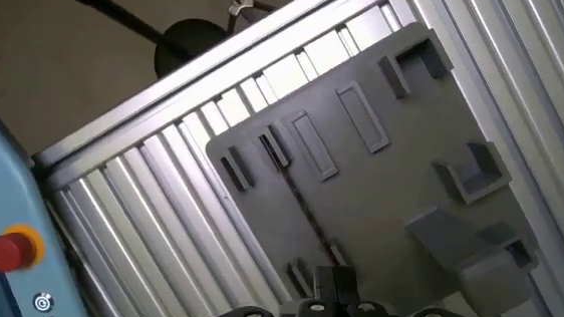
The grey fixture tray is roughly 0.199 meters across.
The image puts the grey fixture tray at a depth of 0.328 meters.
